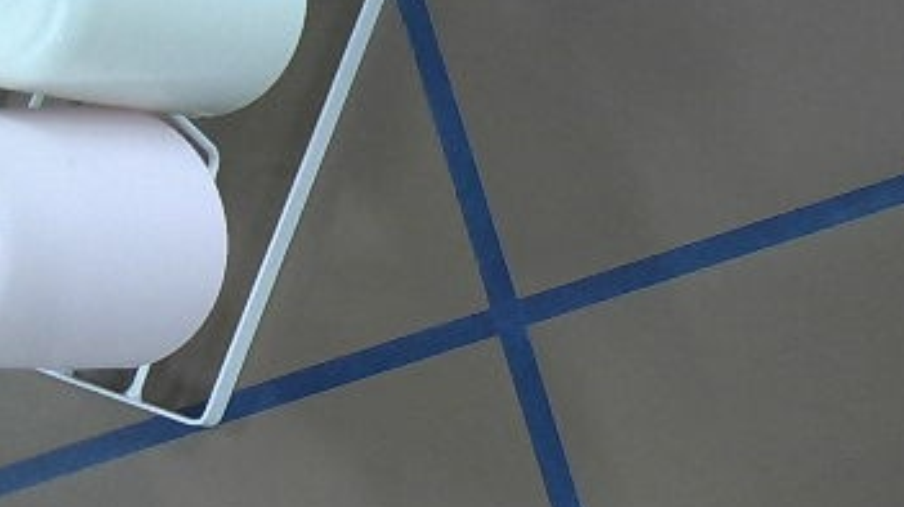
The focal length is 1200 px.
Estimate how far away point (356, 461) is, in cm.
42.1
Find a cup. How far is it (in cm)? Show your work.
Location: (52, 240)
Edge pixels: (14, 111), (14, 366)
Apparent span = 366 − 111 = 255 px
Physical span ≈ 6.2 cm
Depth = focal length × physical span ÷ apparent span = 1200 × 6.2 ÷ 255 = 29.2 cm
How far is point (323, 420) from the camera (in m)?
0.423
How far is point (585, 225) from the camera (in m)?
0.423
